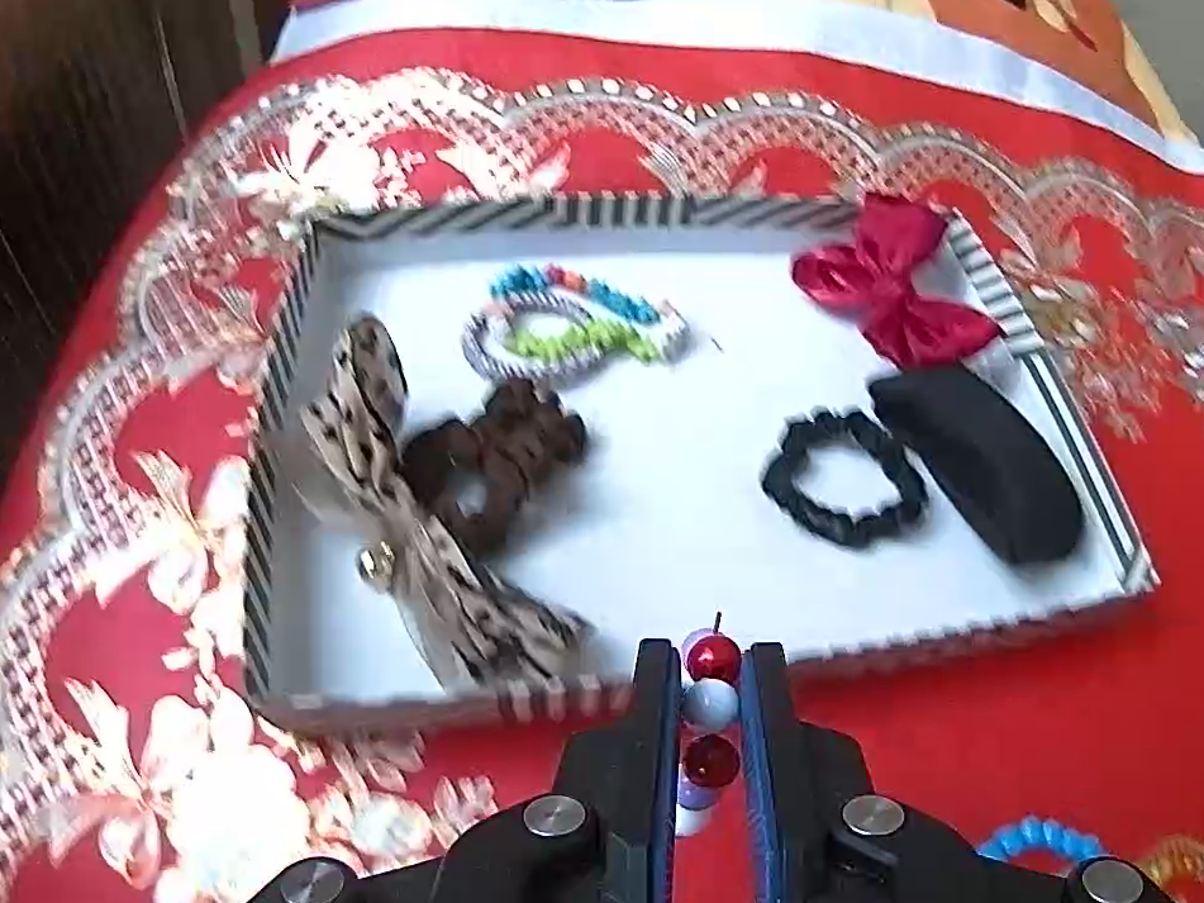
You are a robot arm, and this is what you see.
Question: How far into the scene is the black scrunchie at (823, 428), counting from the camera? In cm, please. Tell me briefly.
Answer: The black scrunchie at (823, 428) sits 32.2 cm from the camera.

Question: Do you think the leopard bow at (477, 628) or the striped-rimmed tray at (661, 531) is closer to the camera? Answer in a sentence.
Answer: Weighing the leopard bow at (477, 628) against the striped-rimmed tray at (661, 531) for camera distance, the nearer is the leopard bow.

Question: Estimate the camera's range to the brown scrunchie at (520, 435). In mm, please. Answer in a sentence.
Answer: Relative to the camera, the brown scrunchie at (520, 435) sits at a depth of 278 mm.

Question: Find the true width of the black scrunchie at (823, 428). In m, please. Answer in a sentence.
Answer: Side to side, the width of the black scrunchie at (823, 428) is about 0.064 m.

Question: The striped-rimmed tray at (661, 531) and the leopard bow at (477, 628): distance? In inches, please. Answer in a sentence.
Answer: The striped-rimmed tray at (661, 531) and the leopard bow at (477, 628) are 3.2 in apart.

